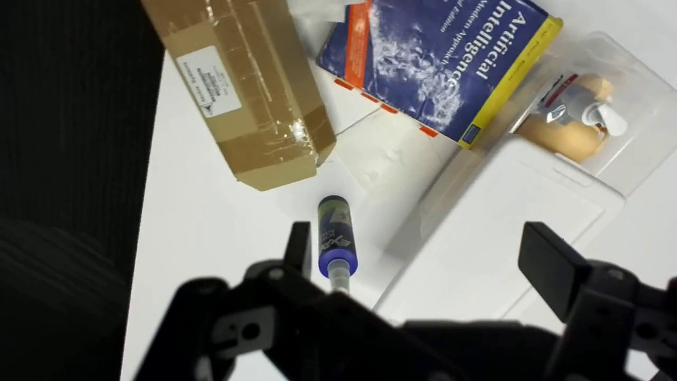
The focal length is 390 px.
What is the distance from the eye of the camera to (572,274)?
0.12 m

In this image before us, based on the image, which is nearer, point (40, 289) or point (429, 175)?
point (429, 175)

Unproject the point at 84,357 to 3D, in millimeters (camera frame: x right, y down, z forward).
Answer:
(-1223, 788, 1850)

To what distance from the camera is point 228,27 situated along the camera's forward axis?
427 mm

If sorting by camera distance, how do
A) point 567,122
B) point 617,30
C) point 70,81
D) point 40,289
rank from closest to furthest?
point 567,122 → point 617,30 → point 70,81 → point 40,289

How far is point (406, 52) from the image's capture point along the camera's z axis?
467 mm

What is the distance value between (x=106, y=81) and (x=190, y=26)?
3.482 ft

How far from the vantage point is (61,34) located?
3.976 ft

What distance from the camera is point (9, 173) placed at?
140.9cm

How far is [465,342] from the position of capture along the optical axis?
91 millimetres

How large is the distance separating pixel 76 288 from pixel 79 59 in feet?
3.22

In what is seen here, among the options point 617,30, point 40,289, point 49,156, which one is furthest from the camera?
point 40,289

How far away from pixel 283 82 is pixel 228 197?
0.22m

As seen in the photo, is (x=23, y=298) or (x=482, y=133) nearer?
(x=482, y=133)

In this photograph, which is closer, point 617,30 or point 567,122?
point 567,122

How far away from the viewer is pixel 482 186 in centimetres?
46.8

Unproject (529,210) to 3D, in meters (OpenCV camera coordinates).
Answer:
(0.230, 0.023, 0.477)

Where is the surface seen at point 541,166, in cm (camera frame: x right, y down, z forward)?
(23.0, -2.9, 44.9)

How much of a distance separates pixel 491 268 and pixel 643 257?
0.37 metres

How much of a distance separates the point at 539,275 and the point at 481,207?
352 mm

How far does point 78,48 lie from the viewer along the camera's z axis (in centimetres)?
123.2

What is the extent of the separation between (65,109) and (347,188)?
1.22m

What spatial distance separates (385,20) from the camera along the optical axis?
0.45 meters
